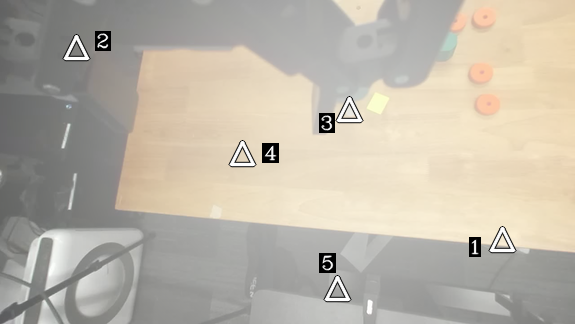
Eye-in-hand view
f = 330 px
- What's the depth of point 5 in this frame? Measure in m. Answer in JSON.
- {"answer_m": 1.340}
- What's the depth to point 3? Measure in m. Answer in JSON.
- {"answer_m": 0.578}
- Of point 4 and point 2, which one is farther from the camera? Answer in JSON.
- {"answer": "point 4"}
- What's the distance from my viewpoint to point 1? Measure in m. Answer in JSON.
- {"answer_m": 0.523}
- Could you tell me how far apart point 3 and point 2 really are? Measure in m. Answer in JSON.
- {"answer_m": 0.522}
